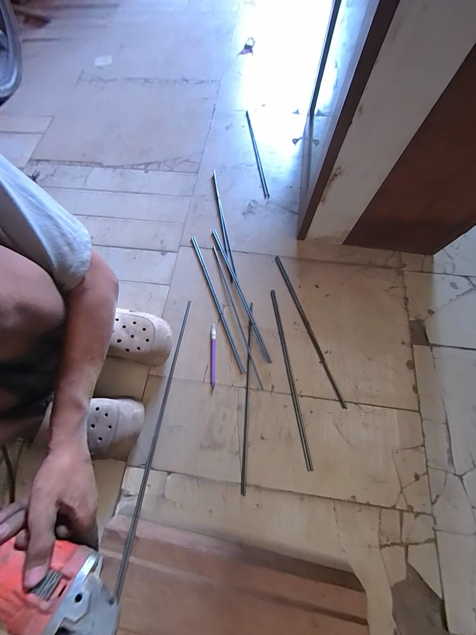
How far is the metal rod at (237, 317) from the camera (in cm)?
54.3
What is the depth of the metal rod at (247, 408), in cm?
48.5
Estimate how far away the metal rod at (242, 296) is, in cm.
55.5
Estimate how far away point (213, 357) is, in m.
0.503
